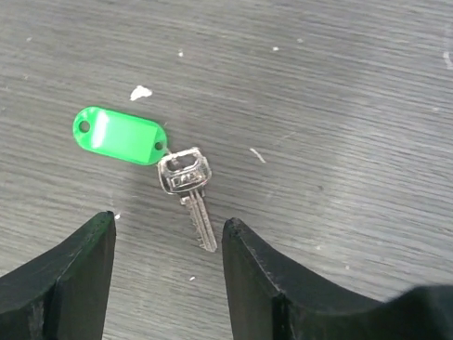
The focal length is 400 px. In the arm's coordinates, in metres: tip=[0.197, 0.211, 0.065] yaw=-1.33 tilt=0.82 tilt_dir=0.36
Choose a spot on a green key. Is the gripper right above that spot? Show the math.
Green key: at (121, 136)
Where the gripper would land: (182, 207)
Error right in the image ≈ -0.029 m
Error up in the image ≈ 0.036 m
Image right, in the arm's axes = (cos(yaw), sin(yaw)) = (cos(-1.33), sin(-1.33)) = (0.238, -0.971)
Image up, in the arm's axes = (-sin(yaw), cos(yaw)) = (0.971, 0.238)
Move = error right × image right + error up × image up = -0.029 × (0.238, -0.971) + 0.036 × (0.971, 0.238) = (0.028, 0.037) m
New position = tip + move = (0.197, 0.211) + (0.028, 0.037) = (0.225, 0.248) m
Distance to move = √(0.028² + 0.037²) = 0.046 m
Lined up (within 0.02 m)? 0.046 ≥ 0.02, so no
